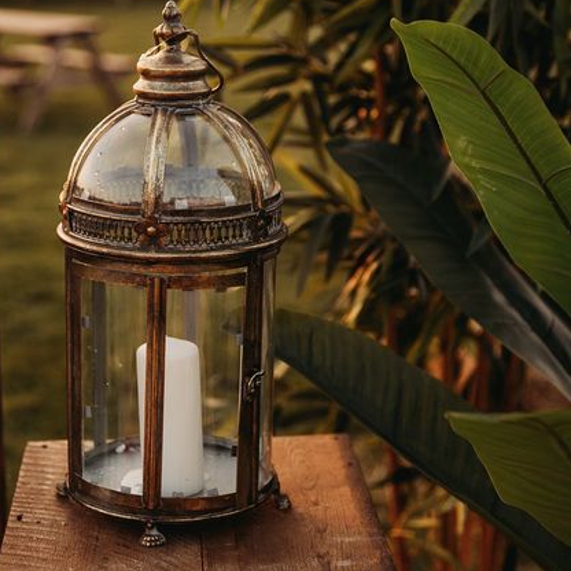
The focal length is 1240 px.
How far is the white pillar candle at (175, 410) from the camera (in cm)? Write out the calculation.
Edges: (167, 337), (173, 496)
Physical span ≈ 16.8 cm
Span in pixels = √((173 − 167)² + (496 − 337)²) = 159 px
Distance from the camera = focal length × physical span ÷ span in pixels = 1240 × 16.8 ÷ 159 = 131.0 cm
